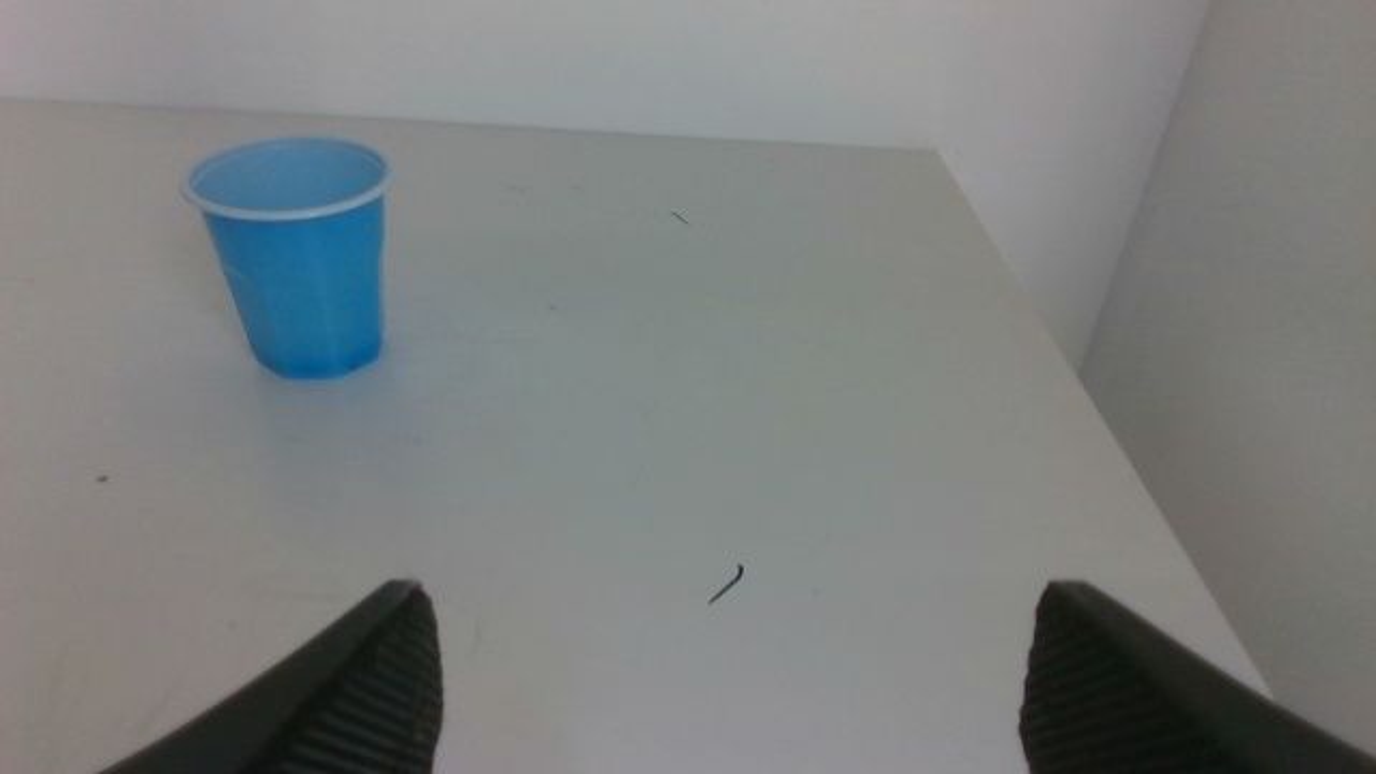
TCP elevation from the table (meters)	0.127
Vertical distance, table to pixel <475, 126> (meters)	0.000
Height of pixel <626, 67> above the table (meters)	0.041
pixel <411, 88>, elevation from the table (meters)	0.019
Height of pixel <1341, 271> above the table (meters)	0.024
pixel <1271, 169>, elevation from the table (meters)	0.042
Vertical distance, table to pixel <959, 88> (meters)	0.039
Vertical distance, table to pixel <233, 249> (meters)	0.054
